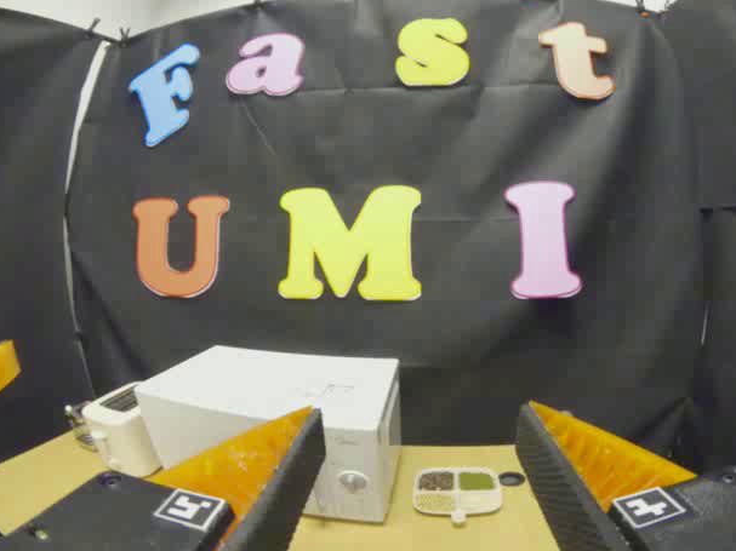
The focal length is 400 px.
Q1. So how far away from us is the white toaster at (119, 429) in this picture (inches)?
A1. 20.9 in.

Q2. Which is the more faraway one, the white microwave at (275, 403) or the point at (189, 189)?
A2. The point at (189, 189).

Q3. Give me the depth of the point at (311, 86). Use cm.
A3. 90.7 cm.

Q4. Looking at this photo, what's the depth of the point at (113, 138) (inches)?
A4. 38.8 in.

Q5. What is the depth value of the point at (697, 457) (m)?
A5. 0.608 m.

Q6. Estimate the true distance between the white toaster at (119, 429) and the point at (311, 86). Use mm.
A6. 996 mm.

